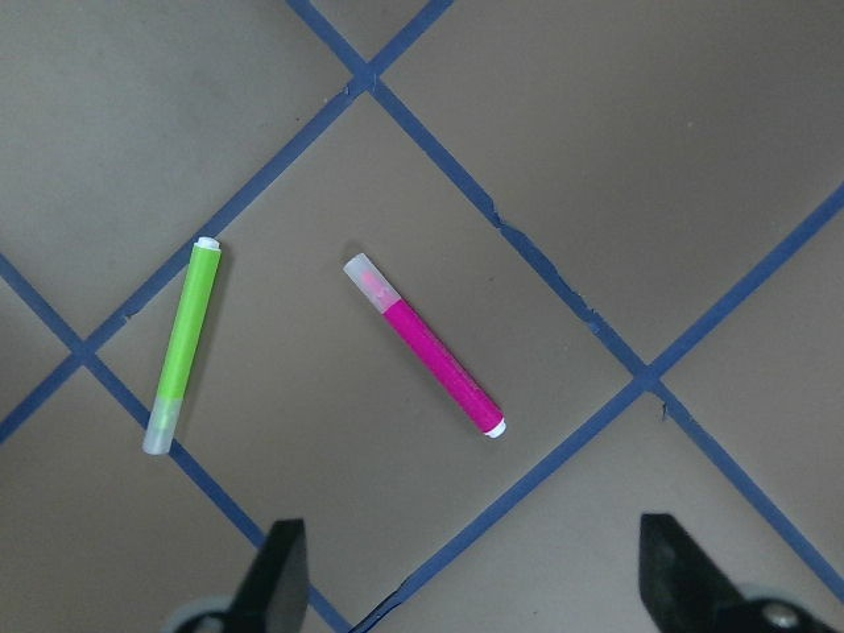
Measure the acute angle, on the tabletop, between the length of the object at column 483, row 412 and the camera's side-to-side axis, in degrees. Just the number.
49
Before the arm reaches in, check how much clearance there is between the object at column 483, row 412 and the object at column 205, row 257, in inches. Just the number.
2.9
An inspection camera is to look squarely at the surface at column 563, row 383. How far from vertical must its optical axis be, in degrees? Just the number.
0
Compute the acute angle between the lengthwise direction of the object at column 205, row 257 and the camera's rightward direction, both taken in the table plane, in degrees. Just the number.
74
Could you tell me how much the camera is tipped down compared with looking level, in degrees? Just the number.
85
